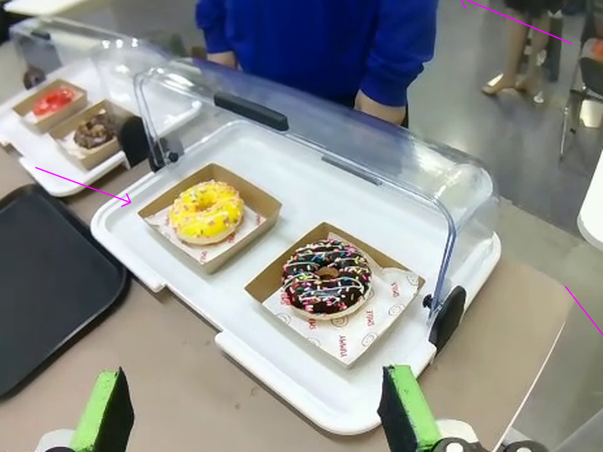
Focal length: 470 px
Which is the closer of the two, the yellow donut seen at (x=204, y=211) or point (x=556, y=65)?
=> yellow donut seen at (x=204, y=211)
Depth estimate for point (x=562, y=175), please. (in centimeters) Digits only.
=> 196.6
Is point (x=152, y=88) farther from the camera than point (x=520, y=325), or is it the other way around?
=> point (x=152, y=88)
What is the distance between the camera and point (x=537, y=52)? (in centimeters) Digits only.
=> 231.2
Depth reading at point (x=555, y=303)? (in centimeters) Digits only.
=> 48.3
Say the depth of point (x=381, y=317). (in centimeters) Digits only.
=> 46.6
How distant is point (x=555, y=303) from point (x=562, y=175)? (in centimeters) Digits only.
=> 178.1
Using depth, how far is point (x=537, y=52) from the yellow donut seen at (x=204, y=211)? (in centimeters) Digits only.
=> 247.3
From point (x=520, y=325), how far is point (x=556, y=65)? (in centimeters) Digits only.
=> 267.4
